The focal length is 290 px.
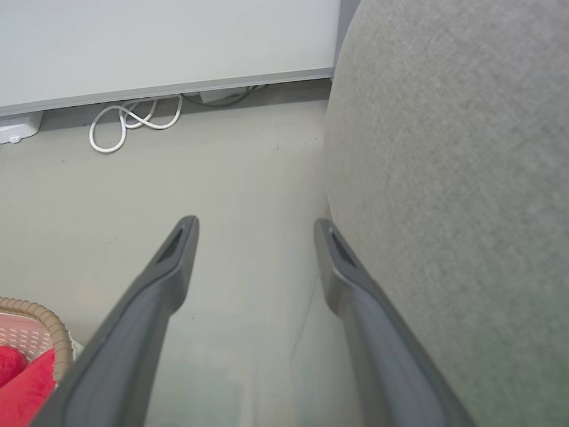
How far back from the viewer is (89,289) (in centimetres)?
37.8

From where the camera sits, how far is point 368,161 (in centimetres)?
18.9

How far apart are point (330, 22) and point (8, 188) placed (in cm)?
66.5

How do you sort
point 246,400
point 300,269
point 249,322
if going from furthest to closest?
point 300,269, point 249,322, point 246,400

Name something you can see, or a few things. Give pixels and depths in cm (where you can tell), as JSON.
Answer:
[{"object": "white box", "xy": [15, 127], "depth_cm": 56.3}, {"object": "seat", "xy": [475, 178], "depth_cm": 10.6}, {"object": "white coiled cord", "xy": [130, 121]}]

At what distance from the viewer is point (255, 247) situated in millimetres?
419

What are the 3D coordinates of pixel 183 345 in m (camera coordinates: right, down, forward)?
(-0.121, 0.158, 0.337)

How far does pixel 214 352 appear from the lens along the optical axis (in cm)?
33.5

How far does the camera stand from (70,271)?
39.3 cm

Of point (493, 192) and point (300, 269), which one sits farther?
point (300, 269)

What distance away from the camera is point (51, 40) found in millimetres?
445

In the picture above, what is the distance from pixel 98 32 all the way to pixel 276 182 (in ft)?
1.29

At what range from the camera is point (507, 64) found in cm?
10.0

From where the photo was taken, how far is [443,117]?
4.84 inches

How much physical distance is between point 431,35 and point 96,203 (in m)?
0.52

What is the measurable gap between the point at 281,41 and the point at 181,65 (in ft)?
0.62

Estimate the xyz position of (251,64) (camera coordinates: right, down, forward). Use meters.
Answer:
(-0.063, -0.280, 0.536)

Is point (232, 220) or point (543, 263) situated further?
point (232, 220)
